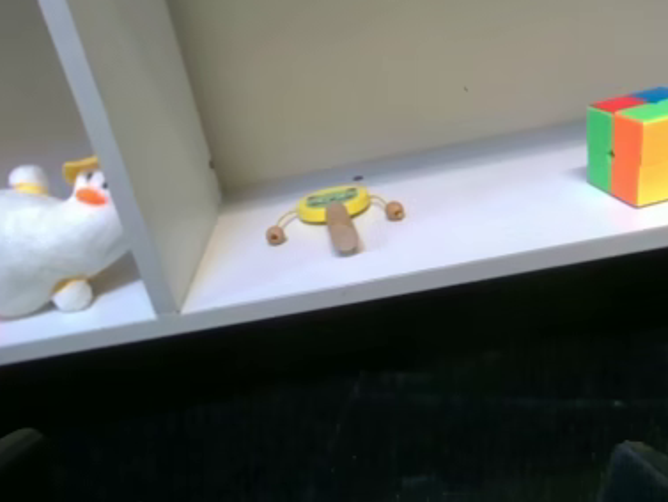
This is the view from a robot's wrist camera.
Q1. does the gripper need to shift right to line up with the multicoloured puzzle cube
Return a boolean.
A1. true

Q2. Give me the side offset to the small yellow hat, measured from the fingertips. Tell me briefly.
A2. It's 15.2 cm left.

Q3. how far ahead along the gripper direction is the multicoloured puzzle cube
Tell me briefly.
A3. Roughly 23.2 cm ahead of the tips.

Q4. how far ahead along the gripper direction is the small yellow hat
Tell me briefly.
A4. 25.5 cm more.

